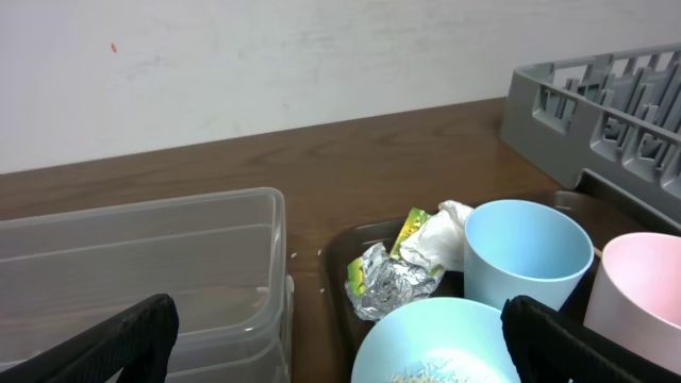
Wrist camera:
If the light-blue cup at (528, 253) were pushed toward the right edge of the photo, would it get horizontally farther from the pinkish cup at (634, 303)?
Answer: no
If the pinkish cup at (634, 303) and the light-blue cup at (528, 253) swapped places, which way would the light-blue cup at (528, 253) have to move across the image, left or right?
Answer: right
Suppose the pinkish cup at (634, 303) and the light-blue cup at (528, 253) were shifted, keeping their distances from the camera, so it looked straight through both. Which would be at the back, the pinkish cup at (634, 303) or the light-blue cup at (528, 253)?
Answer: the light-blue cup
